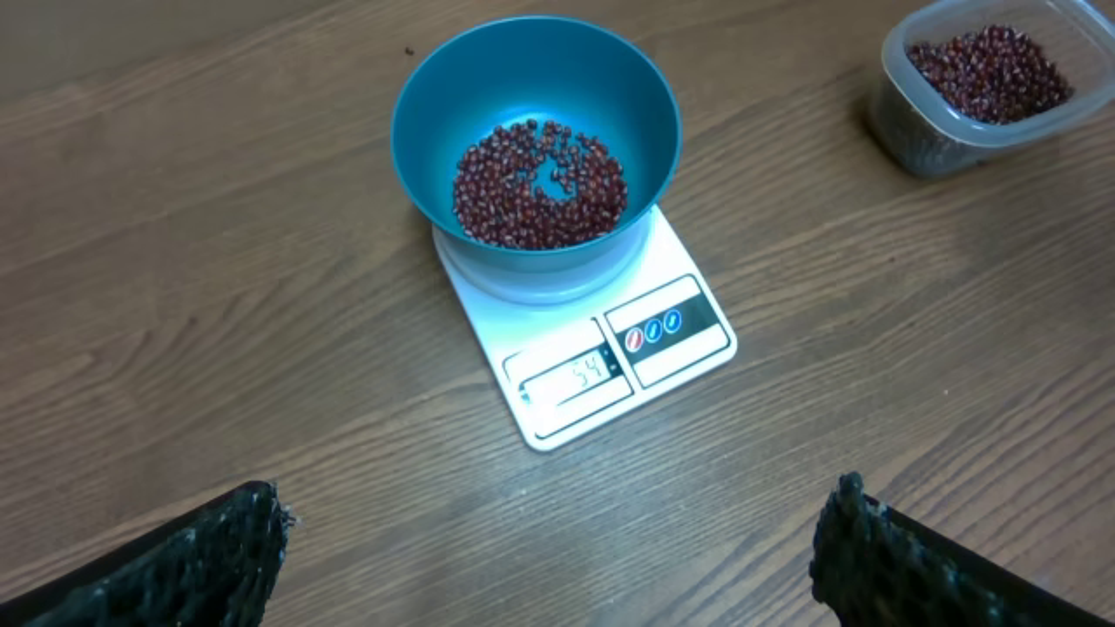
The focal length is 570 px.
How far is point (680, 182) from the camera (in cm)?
43.3
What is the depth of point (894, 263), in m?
0.408
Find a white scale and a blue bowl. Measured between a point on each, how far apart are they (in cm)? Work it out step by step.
White scale: pixel (605, 331), depth ~ 36.6 cm
Blue bowl: pixel (544, 68), depth ~ 37.9 cm
Offset in the image plane ~ 18.0 cm
Depth offset = 37.9 - 36.6 = 1.3 cm
Total distance = sqrt(offset in the image plane**2 + depth offset**2) = sqrt(18.0**2 + 1.3**2) = 18.0 cm
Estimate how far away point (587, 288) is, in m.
0.363
